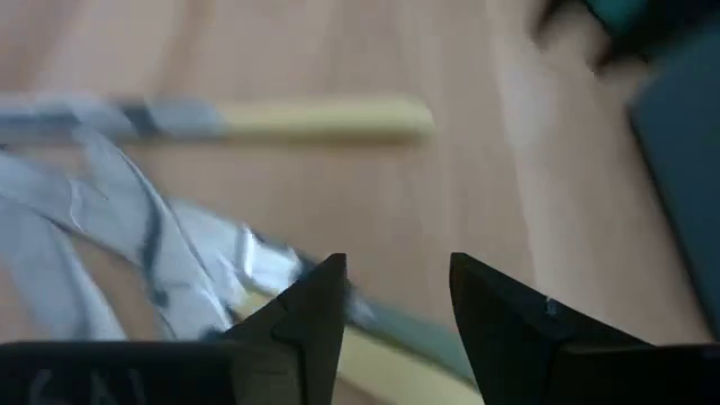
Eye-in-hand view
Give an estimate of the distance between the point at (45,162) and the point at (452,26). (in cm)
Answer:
~24.3 cm.
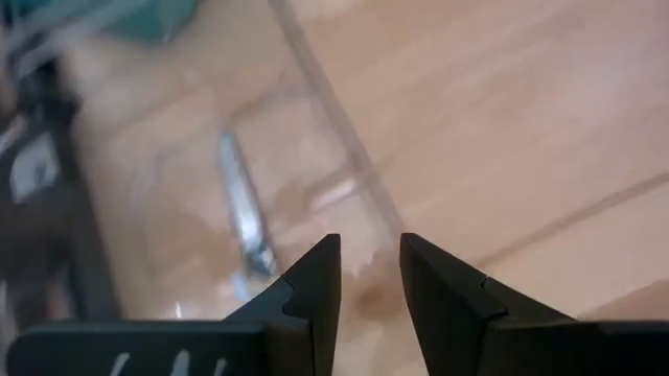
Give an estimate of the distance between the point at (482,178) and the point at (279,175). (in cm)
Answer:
~12.5 cm.
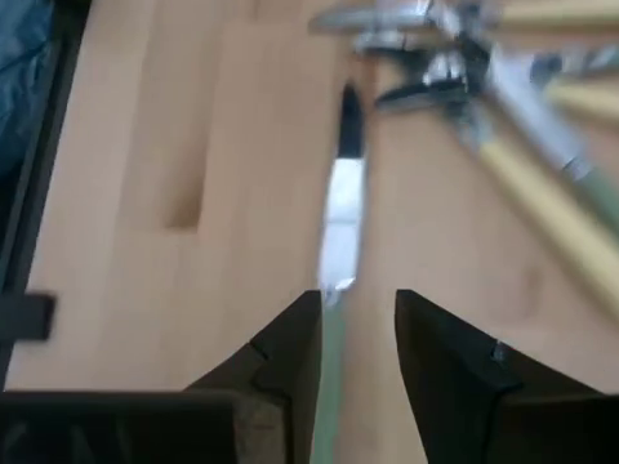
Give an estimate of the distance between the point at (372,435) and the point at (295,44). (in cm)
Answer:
~20.9 cm.
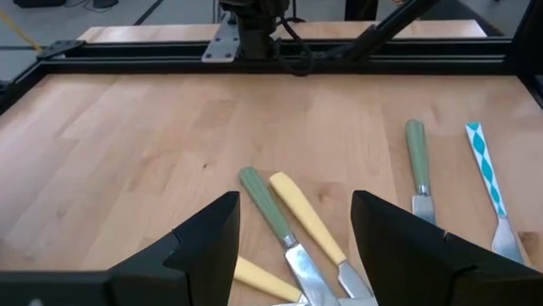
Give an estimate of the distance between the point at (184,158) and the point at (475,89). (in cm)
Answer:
~37.9 cm.
